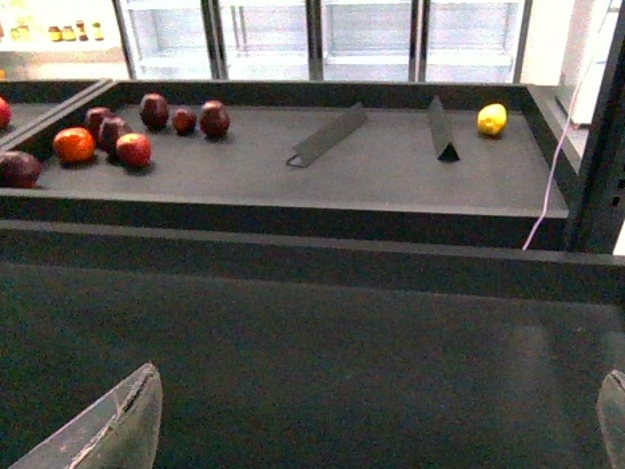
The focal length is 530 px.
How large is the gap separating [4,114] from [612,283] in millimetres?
1526

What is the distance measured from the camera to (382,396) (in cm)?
61.5

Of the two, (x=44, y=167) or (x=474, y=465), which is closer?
(x=474, y=465)

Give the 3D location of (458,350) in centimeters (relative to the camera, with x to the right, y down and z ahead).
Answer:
(19.0, 15.1, 67.4)

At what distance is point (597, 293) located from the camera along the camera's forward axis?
28.99 inches

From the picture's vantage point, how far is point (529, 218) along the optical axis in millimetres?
819

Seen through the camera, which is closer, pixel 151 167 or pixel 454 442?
pixel 454 442

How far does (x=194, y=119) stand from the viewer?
1.43 meters

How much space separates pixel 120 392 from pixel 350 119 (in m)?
1.36

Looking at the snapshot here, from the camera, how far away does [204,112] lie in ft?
4.47

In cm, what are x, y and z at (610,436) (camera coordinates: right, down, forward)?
(5.3, 3.6, 9.0)

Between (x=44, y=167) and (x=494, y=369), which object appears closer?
(x=494, y=369)

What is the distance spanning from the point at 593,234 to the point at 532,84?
85.5cm

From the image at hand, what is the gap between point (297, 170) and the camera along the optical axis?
1173mm

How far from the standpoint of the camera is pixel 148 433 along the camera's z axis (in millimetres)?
90

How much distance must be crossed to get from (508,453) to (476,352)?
157 millimetres

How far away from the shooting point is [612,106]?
666mm
